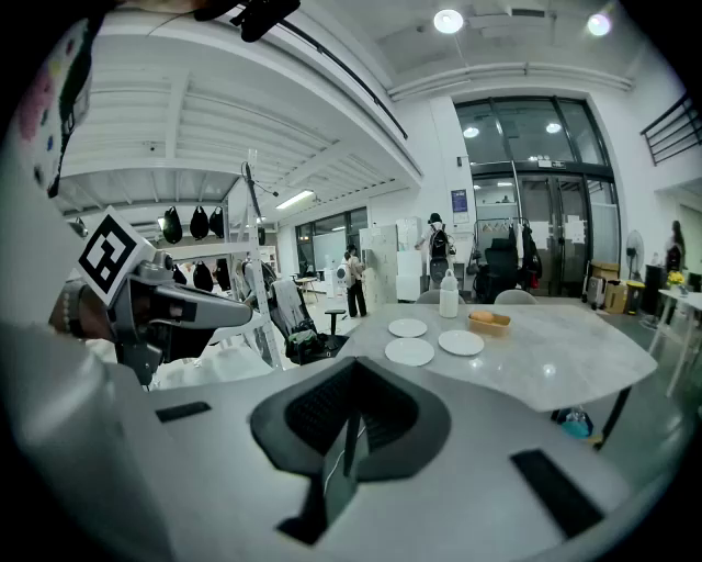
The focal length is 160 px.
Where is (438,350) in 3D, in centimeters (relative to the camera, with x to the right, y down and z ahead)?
(25.9, 23.7, 47.3)

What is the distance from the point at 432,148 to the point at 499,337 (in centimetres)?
386.8

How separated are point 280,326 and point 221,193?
118.9cm

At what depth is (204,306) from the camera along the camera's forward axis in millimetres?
120

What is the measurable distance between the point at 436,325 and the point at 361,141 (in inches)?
82.33

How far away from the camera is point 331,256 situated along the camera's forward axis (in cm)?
465.9

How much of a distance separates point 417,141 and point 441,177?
1.045 metres

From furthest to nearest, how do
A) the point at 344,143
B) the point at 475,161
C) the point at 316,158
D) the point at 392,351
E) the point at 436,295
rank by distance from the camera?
the point at 475,161 → the point at 316,158 → the point at 344,143 → the point at 436,295 → the point at 392,351

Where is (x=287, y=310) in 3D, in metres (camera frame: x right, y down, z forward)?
(-0.662, 0.322, 1.503)

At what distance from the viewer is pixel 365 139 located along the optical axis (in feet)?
5.310

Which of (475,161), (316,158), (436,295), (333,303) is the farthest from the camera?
(333,303)

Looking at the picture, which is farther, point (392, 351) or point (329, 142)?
point (329, 142)

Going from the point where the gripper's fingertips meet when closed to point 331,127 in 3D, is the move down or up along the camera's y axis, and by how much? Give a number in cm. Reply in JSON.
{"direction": "up", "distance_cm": 162.2}

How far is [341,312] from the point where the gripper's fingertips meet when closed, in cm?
156.2

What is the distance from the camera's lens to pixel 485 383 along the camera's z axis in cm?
29.9

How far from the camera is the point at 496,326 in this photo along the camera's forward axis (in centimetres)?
46.8

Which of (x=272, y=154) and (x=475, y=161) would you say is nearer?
(x=272, y=154)

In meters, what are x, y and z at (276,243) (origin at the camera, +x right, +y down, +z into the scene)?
(-2.600, -1.086, 5.018)

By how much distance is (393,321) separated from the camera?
730 millimetres

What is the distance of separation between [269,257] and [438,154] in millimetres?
5140

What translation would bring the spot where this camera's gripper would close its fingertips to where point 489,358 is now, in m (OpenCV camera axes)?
(0.396, 0.187, 0.274)

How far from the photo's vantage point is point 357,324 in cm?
287.5

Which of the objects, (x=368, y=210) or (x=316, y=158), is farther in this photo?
(x=368, y=210)

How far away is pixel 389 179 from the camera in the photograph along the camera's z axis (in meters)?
3.335

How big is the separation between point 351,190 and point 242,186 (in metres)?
2.407

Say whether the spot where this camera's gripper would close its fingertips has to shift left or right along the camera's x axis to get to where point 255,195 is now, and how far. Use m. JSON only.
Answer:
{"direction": "left", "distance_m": 0.544}

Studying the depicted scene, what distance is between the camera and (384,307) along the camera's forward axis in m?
0.907
